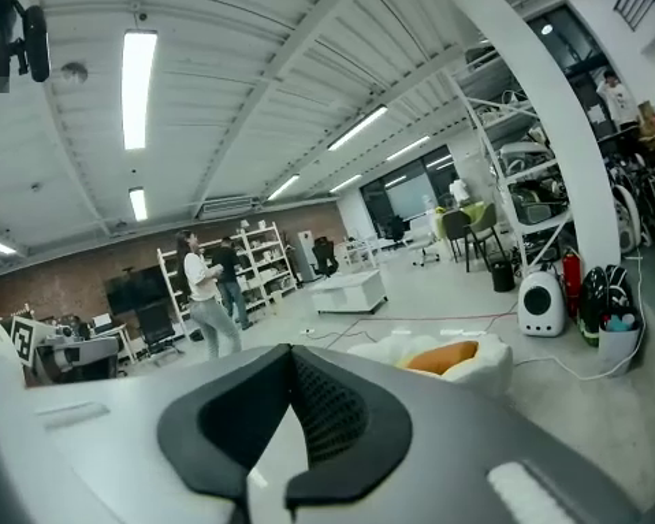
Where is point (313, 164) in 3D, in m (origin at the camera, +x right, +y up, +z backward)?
(-0.285, 2.347, -4.686)

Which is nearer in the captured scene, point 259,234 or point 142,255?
point 142,255

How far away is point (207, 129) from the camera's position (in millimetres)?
2043

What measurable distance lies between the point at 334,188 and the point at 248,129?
331.9cm

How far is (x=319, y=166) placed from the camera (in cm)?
489.1

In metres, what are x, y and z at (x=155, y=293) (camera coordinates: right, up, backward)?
(-3.538, -0.738, -3.414)

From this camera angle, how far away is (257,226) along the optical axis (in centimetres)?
519.7

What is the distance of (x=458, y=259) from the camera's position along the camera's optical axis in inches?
131.52

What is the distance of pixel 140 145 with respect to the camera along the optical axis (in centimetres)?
126.2

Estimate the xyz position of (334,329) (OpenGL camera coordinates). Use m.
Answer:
(0.094, -0.818, -2.509)

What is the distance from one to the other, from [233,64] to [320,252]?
11.907 ft

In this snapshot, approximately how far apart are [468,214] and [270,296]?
4.47 meters

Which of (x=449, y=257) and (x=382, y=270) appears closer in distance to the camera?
(x=449, y=257)

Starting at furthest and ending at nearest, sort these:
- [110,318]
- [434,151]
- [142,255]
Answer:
[434,151]
[142,255]
[110,318]

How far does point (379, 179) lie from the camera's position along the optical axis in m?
5.54

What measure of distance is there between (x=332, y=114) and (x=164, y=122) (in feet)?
8.12

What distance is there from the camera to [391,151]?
15.900 ft

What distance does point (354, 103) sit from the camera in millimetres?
2763

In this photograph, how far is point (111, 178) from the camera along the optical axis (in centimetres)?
182.3

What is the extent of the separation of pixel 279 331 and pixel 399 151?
4930 mm

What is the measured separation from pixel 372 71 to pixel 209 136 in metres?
2.38

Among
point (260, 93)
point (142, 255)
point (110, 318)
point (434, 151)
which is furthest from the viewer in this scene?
point (434, 151)

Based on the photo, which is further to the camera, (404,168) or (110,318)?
(404,168)
